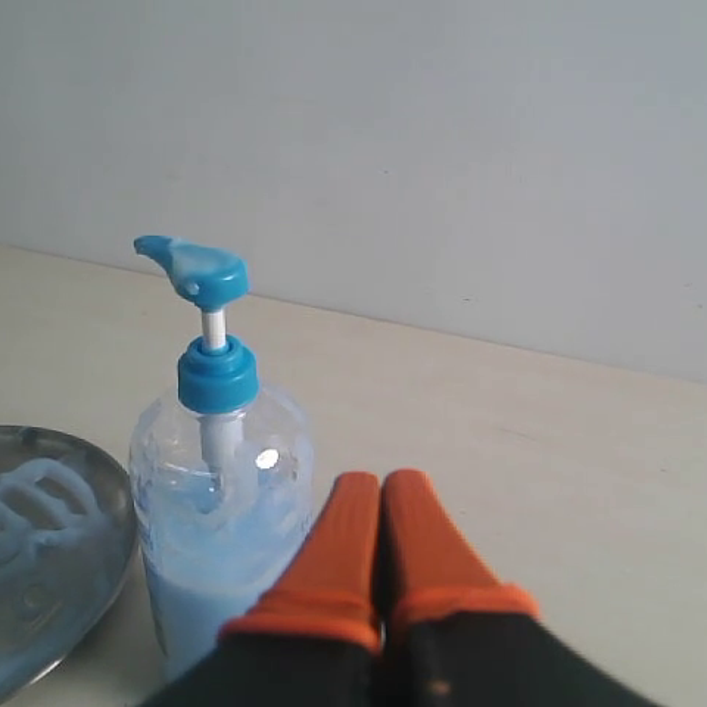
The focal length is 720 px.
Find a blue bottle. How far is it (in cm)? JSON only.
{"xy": [218, 501], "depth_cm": 32.5}
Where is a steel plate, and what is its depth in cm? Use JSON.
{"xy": [111, 508], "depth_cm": 52.9}
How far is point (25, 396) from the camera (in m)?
0.645
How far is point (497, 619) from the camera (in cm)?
7.6
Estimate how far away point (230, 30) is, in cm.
65.8
